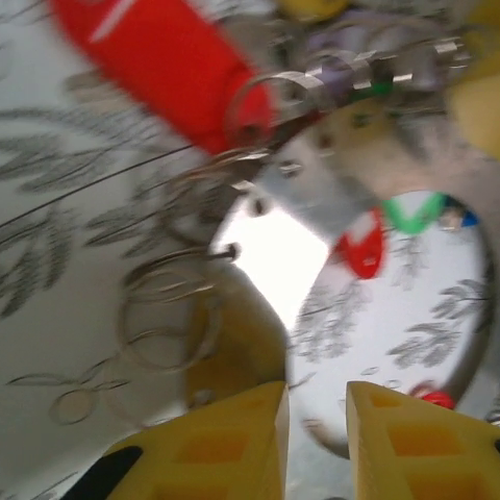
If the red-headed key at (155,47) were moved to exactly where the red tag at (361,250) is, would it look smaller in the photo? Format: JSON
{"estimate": "yes"}
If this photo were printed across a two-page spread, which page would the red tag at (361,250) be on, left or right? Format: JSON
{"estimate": "right"}
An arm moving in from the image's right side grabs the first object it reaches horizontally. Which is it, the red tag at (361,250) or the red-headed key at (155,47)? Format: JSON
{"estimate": "the red tag"}
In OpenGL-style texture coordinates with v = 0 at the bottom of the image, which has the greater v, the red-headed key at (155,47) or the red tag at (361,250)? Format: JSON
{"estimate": "the red-headed key"}
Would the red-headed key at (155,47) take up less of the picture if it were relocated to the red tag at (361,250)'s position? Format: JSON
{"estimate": "yes"}
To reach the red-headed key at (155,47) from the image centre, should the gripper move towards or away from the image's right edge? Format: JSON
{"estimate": "away from"}
